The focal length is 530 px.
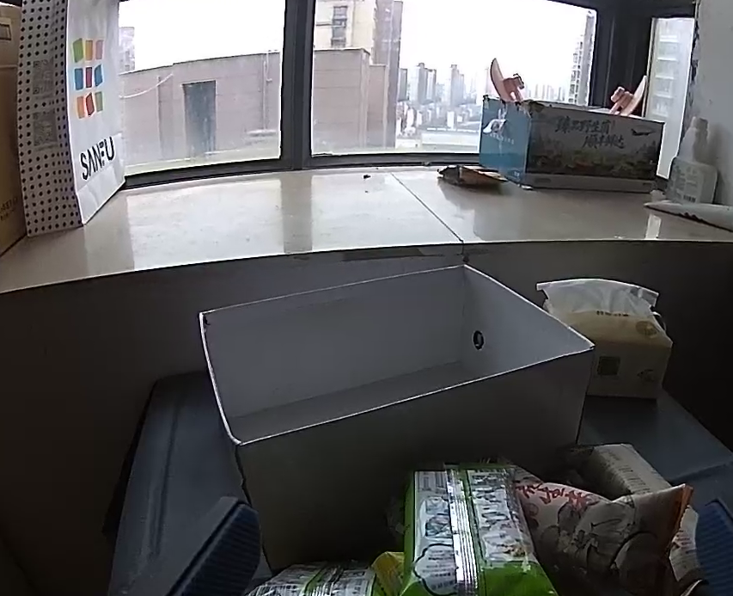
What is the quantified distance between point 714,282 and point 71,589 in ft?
3.938

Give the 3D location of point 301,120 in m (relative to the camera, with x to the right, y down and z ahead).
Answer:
(-0.149, -0.370, 1.070)

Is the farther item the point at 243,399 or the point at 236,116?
the point at 236,116

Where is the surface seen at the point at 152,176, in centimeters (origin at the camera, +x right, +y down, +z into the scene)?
(-46.8, -26.2, 105.5)

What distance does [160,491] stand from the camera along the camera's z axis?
0.432 meters

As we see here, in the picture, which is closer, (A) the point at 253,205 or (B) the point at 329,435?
(B) the point at 329,435

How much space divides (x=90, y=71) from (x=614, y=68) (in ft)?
3.682

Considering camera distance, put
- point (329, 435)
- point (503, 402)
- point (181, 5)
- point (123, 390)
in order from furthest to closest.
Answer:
point (181, 5), point (123, 390), point (503, 402), point (329, 435)

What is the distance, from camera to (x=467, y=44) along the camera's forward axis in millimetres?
1077

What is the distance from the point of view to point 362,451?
342mm

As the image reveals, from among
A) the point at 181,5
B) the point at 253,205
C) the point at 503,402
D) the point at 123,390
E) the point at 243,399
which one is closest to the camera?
the point at 503,402

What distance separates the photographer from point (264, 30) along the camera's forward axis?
1.004 meters

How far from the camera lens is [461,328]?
1.935 ft

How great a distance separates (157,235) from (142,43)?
563mm

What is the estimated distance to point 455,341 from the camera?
1.943 ft

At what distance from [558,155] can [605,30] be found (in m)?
0.457

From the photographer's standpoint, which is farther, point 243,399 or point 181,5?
point 181,5

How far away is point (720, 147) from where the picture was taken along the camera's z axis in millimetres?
789

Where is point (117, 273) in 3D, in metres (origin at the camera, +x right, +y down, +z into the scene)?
(-0.291, -0.033, 0.563)

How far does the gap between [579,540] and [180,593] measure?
257 mm

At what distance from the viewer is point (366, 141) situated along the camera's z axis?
114.1cm

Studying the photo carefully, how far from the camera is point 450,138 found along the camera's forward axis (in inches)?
45.72

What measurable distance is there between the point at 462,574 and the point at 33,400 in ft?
2.017
